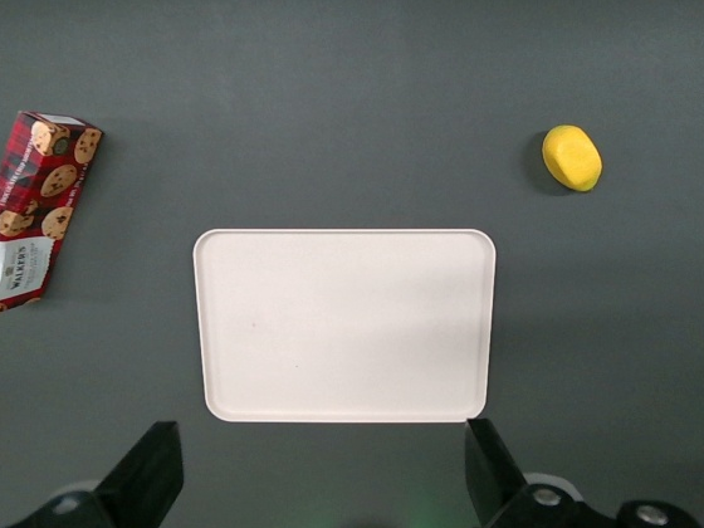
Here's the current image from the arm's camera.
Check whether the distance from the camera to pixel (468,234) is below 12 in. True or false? False.
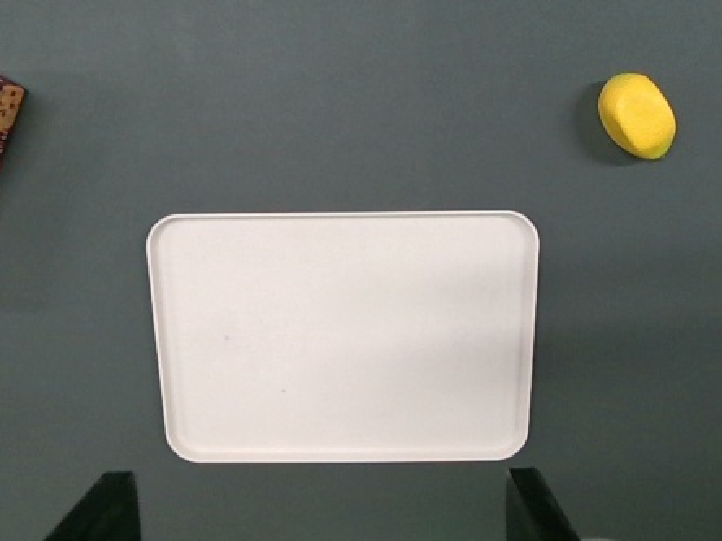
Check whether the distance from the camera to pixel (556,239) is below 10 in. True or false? False.
